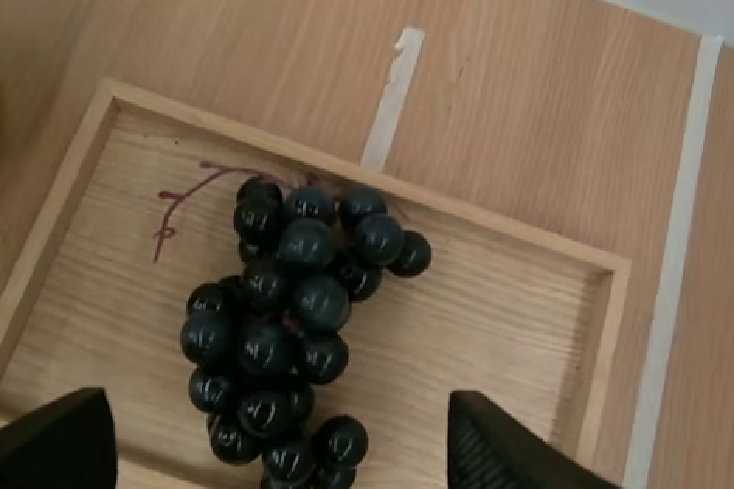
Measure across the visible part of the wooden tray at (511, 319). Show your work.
Real size ≈ 26.1 cm
Opposite edges: (25, 247), (594, 444)
Size in pixels = √((594 − 25)² + (444 − 247)²) = 602 px
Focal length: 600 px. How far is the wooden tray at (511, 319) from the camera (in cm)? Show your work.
Depth = focal length × real size ÷ size in pixels = 600 × 26.1 ÷ 602 = 26.0 cm
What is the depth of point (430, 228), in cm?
29.1
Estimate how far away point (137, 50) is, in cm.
30.3
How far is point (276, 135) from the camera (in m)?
0.302
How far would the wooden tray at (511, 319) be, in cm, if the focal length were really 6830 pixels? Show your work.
Depth = focal length × real size ÷ size in pixels = 6830 × 26.1 ÷ 602 = 296.1 cm
